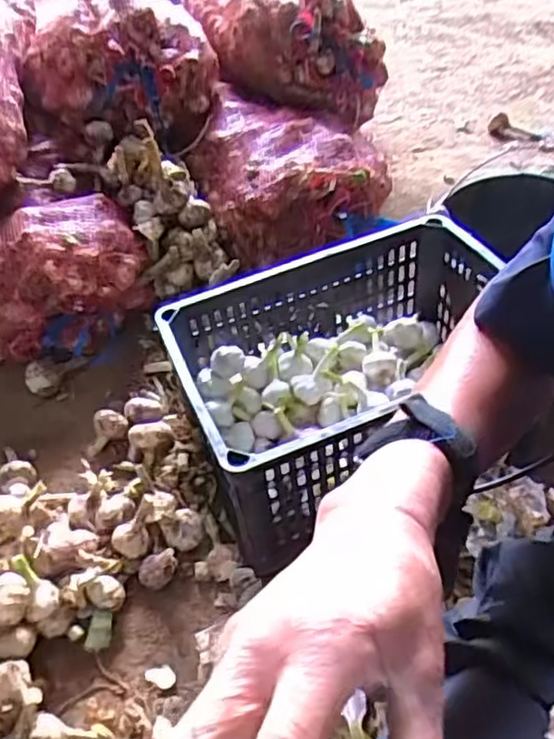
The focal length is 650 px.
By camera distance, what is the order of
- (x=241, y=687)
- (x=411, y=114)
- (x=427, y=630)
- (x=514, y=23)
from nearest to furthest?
(x=241, y=687), (x=427, y=630), (x=411, y=114), (x=514, y=23)

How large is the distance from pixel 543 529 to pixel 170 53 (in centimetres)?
100.5

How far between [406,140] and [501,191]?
1.758 feet

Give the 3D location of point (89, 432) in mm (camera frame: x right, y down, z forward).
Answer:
(-296, 99, 1009)

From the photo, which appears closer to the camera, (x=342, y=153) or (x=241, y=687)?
(x=241, y=687)

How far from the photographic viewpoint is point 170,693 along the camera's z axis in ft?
2.433

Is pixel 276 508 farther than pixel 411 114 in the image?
No

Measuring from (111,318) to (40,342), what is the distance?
0.125 metres

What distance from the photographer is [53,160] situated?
1.137 m

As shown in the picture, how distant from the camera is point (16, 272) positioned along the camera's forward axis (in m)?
0.986

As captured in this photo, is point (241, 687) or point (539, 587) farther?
point (539, 587)

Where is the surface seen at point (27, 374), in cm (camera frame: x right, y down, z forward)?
(-40.3, 0.8, 103.4)

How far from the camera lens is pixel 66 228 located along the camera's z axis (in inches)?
39.81

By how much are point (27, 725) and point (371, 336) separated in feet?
2.127

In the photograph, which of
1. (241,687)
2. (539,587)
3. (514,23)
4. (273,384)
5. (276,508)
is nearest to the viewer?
(241,687)

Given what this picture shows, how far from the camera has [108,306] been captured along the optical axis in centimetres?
107.0

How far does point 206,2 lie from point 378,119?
0.478 metres

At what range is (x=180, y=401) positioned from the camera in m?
1.027

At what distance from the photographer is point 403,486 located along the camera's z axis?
323 millimetres

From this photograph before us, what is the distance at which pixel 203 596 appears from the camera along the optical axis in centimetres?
81.1

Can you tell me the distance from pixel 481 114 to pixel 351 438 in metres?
1.231

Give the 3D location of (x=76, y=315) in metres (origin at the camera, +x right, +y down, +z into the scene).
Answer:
(-0.324, -0.088, 1.038)

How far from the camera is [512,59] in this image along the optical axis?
1.869m
